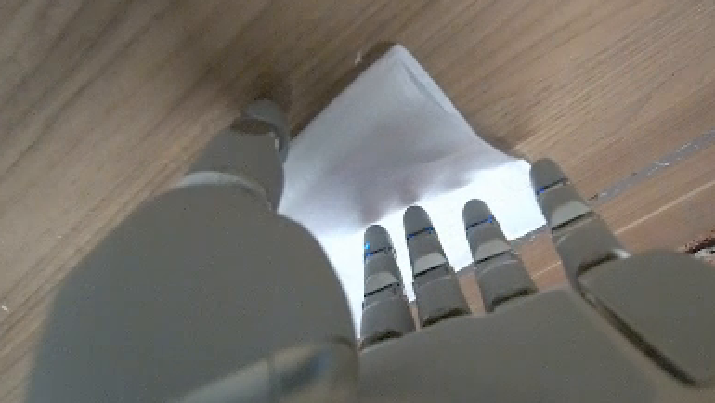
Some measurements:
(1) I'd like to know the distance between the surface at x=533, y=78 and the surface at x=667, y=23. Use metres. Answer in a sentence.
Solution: The direct distance between the surface at x=533, y=78 and the surface at x=667, y=23 works out to 0.059 meters.
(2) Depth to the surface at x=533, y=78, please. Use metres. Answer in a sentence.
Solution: The range from the camera to the surface at x=533, y=78 is 0.173 meters.
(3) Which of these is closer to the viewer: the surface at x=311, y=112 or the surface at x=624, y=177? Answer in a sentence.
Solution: Measured from the camera, the closer of the surface at x=311, y=112 and the surface at x=624, y=177 is the surface at x=311, y=112.
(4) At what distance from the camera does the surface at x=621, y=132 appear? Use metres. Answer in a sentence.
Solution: The camera is separated from the surface at x=621, y=132 by 0.227 meters.
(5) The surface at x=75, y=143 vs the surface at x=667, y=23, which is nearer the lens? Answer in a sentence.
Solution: Looking at the surface at x=75, y=143 and the surface at x=667, y=23, the camera sits closer to the surface at x=75, y=143.
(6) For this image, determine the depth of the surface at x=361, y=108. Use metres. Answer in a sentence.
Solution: The picture puts the surface at x=361, y=108 at a depth of 0.150 meters.
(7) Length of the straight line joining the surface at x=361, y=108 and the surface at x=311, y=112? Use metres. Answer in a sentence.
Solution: Going straight from the surface at x=361, y=108 to the surface at x=311, y=112 covers 0.019 meters.
